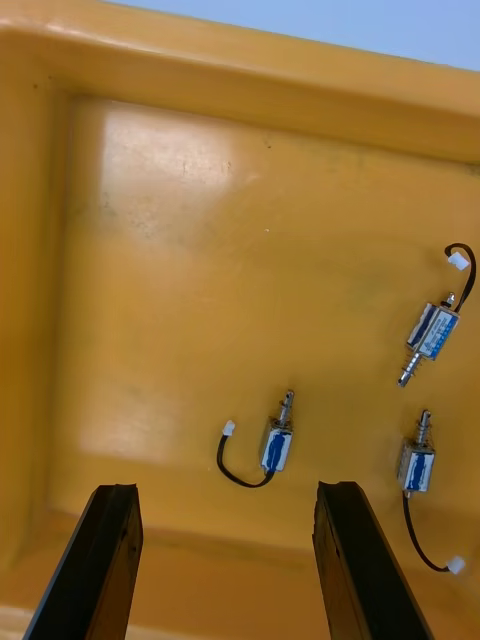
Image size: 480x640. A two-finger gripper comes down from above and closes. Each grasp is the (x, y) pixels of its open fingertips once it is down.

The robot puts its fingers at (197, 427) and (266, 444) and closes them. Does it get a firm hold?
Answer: No

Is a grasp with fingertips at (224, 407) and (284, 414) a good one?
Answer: No

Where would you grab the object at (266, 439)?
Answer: [[248, 421], [307, 431]]

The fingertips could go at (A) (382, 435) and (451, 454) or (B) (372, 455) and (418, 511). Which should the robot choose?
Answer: A

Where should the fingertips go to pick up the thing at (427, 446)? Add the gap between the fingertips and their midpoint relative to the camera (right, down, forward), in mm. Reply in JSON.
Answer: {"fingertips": [[387, 438], [446, 451]], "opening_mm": 40, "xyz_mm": [119, 86, 249]}

